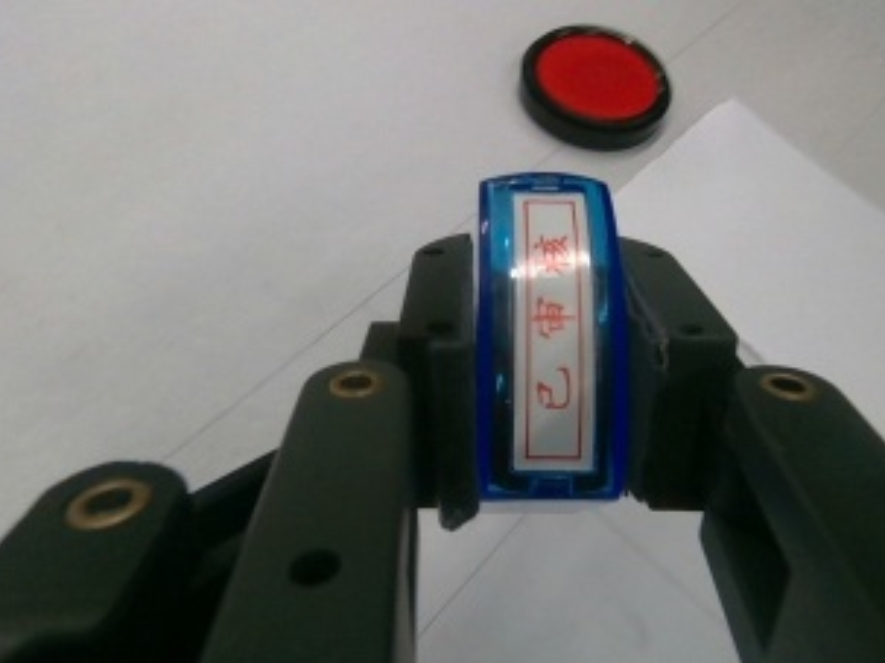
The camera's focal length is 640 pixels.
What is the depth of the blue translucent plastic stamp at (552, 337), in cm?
8.7
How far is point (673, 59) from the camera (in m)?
0.312
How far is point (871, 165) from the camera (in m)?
0.295
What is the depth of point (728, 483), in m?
0.078
